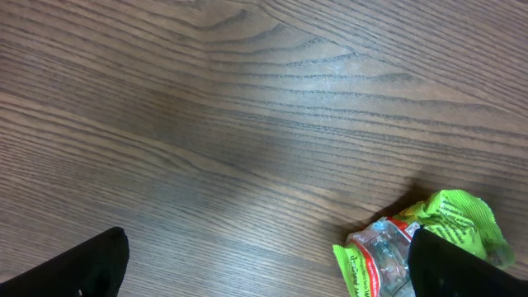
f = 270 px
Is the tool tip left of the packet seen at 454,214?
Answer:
yes
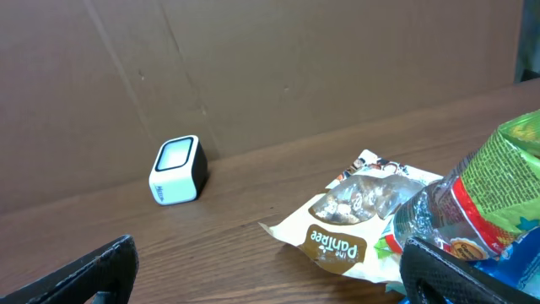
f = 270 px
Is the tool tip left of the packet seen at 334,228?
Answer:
yes
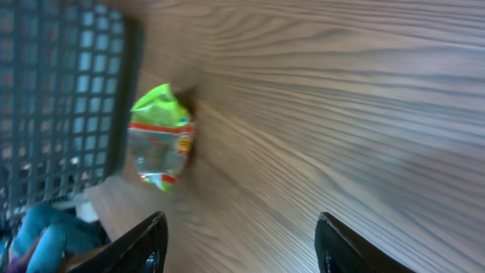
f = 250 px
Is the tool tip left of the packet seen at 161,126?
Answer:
no
